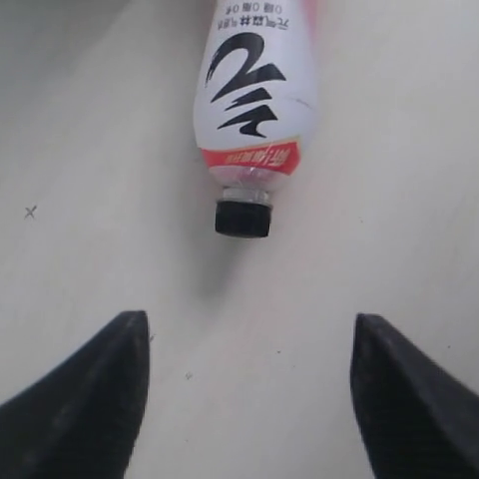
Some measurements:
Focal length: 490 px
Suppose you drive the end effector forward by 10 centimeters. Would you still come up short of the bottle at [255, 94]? yes
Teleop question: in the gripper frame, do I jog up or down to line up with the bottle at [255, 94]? up
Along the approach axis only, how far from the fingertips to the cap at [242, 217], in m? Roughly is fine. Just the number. 0.14
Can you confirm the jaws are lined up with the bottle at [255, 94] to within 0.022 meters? no
